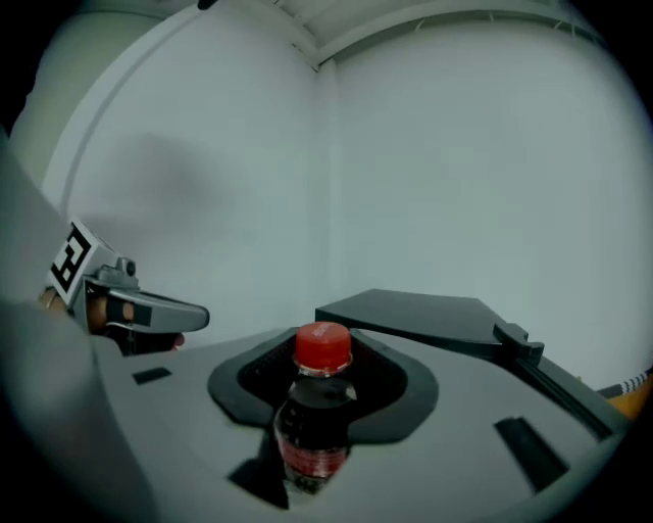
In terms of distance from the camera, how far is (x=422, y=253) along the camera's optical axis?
1.605ft

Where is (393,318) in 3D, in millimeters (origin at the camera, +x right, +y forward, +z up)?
(128, 266, -121)

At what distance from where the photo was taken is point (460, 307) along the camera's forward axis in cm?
29.5

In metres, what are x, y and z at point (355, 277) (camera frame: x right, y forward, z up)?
(0.129, 0.651, -0.099)

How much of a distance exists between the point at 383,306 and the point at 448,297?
0.869ft

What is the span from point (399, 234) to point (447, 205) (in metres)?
0.200

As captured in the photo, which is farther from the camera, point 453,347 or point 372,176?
point 372,176

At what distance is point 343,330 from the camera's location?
3.45 inches

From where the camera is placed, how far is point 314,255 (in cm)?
70.5

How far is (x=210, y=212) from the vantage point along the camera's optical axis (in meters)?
0.423

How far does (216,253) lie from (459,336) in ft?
2.079

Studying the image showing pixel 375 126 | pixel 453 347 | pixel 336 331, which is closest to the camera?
pixel 336 331

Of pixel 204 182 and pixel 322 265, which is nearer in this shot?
pixel 204 182

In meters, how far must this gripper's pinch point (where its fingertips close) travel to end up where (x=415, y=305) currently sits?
0.340

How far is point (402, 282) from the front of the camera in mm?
530

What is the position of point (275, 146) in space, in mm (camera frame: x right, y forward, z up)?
(-227, 601, 493)

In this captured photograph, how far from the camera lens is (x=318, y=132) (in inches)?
29.05

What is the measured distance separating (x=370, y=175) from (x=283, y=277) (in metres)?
0.591

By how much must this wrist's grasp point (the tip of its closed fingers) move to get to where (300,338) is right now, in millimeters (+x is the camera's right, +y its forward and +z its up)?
(-8, -25, 4)

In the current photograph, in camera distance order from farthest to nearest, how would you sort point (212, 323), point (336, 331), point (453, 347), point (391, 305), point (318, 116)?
point (318, 116)
point (212, 323)
point (391, 305)
point (453, 347)
point (336, 331)

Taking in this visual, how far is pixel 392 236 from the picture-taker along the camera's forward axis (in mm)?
559

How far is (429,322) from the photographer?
0.235 m

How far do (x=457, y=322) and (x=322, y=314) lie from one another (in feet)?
0.870

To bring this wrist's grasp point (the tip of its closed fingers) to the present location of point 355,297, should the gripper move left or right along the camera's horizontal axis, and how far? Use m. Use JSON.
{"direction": "right", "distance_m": 0.094}

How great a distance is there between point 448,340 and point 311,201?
726 millimetres

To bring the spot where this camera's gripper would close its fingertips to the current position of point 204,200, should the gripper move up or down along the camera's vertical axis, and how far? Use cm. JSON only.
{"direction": "up", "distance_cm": 22.5}
